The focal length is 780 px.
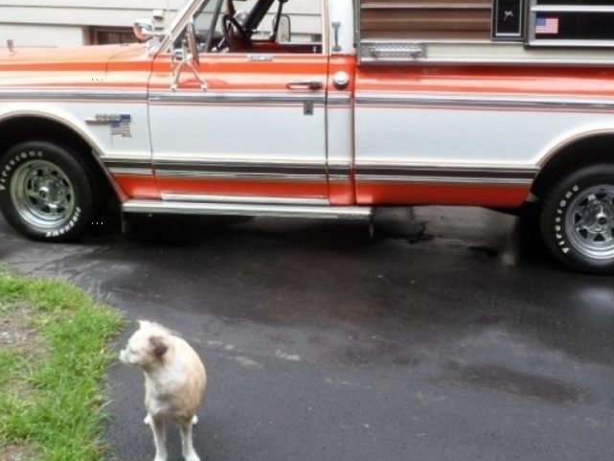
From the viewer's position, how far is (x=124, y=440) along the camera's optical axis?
346 cm

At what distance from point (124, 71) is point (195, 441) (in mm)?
3135

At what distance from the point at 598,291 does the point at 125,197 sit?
3.45 m

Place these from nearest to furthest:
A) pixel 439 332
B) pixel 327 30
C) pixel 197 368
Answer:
pixel 197 368, pixel 439 332, pixel 327 30

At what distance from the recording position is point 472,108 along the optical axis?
5.13 metres

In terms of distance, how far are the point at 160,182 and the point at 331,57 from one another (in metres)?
1.54

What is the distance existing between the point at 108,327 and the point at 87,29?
799 centimetres

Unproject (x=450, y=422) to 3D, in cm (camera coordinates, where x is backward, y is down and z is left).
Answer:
(-358, 89, -67)

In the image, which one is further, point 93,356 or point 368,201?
point 368,201

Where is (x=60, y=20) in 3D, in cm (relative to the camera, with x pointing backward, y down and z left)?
(-1144, -301, 352)

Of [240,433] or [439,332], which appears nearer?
[240,433]

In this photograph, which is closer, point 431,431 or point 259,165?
point 431,431

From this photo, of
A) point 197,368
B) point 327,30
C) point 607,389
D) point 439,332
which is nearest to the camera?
point 197,368

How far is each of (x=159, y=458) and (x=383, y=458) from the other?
93 centimetres

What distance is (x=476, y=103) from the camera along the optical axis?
511 cm

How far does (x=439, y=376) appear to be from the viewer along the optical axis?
4027mm

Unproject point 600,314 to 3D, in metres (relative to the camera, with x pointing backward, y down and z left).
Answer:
(-4.78, 0.53, -1.84)

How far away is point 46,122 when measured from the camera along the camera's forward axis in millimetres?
5893

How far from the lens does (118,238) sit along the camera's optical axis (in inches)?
249

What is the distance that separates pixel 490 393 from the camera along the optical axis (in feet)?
12.6

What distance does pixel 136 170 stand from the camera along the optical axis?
18.8 ft

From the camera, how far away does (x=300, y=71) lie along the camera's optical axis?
538 centimetres

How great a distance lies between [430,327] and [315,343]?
73 centimetres
